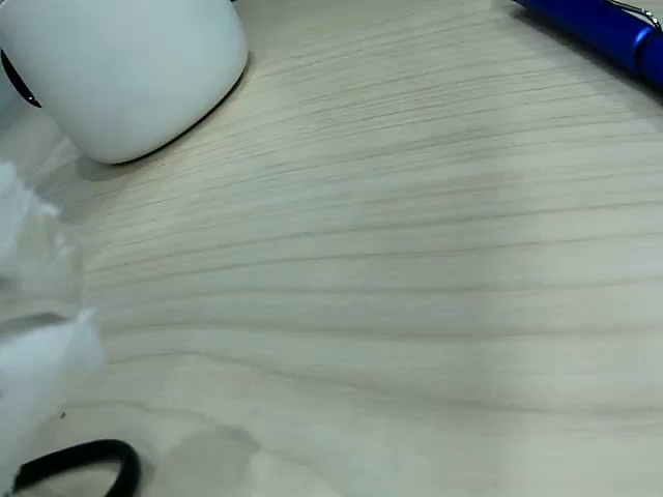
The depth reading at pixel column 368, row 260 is 12 cm.
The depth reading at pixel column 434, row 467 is 9 cm.
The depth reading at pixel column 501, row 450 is 8 cm.
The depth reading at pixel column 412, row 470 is 9 cm.
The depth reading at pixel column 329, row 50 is 20 cm.
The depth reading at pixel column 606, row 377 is 8 cm.
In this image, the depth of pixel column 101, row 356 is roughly 14 cm.
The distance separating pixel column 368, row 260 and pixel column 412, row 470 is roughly 5 cm.
